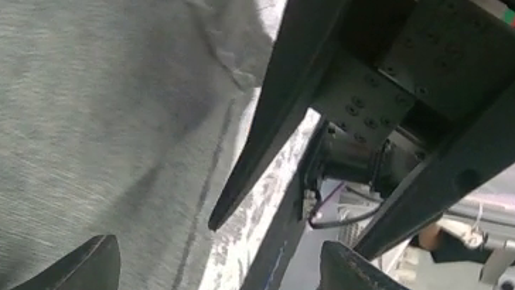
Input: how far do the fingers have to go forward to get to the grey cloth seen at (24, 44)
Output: Approx. 4.4 centimeters.
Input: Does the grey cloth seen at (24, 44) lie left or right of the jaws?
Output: Left.
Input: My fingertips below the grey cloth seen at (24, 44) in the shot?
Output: Yes.
